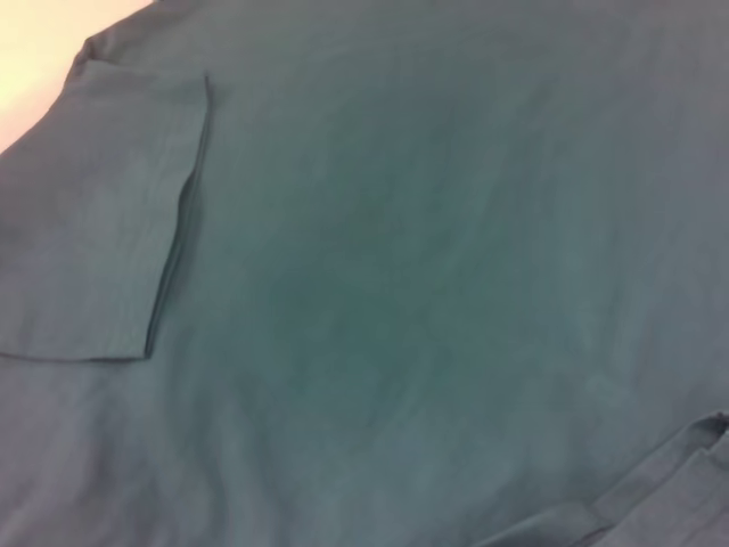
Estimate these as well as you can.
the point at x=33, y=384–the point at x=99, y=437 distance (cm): 4
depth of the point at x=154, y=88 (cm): 43
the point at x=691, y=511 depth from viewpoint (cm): 27
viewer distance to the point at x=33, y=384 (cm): 32
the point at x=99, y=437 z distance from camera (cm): 30
